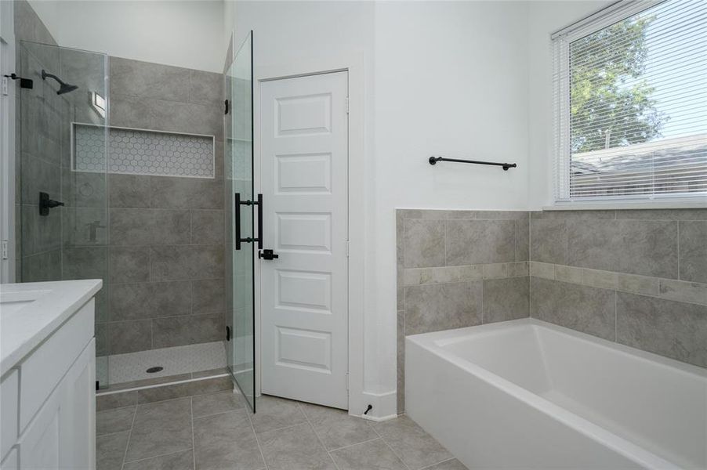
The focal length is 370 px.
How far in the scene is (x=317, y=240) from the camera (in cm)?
229

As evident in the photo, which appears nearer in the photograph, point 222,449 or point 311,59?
point 222,449

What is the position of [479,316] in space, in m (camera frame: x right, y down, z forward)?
(0.84, 0.54, 2.45)

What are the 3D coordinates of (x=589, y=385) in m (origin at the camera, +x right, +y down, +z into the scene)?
(1.30, 0.83, 2.03)

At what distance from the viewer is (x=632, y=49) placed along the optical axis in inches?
81.0

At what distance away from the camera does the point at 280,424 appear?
82.5 inches

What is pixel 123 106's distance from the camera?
2.96 m

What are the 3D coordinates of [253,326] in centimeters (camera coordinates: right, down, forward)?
(-57, 52, 209)

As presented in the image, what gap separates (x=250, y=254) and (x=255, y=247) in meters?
0.20

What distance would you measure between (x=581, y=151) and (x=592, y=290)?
34.5 inches

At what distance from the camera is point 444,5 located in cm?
233

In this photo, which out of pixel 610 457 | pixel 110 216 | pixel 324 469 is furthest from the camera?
pixel 110 216

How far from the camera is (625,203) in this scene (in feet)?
6.66

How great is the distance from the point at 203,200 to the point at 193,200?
0.08 metres

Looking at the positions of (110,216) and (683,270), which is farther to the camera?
(110,216)

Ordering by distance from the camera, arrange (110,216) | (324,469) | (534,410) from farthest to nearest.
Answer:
(110,216) > (324,469) > (534,410)

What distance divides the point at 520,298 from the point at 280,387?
1746 mm

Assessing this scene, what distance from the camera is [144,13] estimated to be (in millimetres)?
3033

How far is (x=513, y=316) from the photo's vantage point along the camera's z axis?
8.44 feet

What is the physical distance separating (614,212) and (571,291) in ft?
1.82

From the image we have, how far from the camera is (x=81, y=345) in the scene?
115 centimetres

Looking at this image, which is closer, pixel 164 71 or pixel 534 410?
pixel 534 410

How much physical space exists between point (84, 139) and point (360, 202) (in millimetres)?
1697
